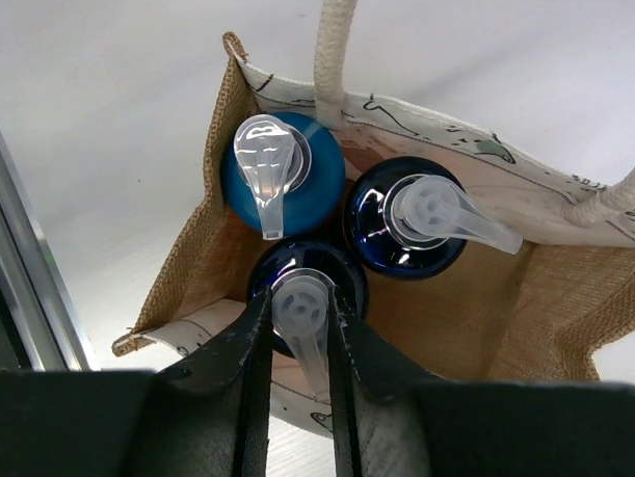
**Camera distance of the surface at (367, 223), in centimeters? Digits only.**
16.7

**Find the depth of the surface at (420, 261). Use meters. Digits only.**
0.168

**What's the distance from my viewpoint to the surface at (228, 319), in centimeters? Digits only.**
21.7

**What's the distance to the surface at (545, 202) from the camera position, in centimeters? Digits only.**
18.8

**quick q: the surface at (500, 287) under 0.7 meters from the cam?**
yes

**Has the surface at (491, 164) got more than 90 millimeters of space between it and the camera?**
yes

